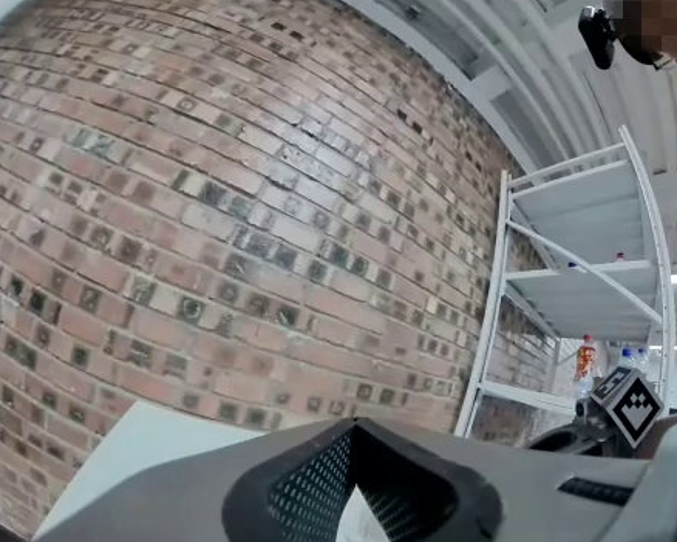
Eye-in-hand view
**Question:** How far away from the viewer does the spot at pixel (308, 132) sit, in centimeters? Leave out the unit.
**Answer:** 61.1

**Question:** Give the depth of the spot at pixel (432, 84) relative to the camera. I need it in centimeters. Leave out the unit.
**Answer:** 91.2

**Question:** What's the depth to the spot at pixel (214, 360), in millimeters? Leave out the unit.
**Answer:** 442

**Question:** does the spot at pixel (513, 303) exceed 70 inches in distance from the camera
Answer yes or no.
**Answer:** No.

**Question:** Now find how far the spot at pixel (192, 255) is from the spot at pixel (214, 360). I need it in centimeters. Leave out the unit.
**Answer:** 22.5

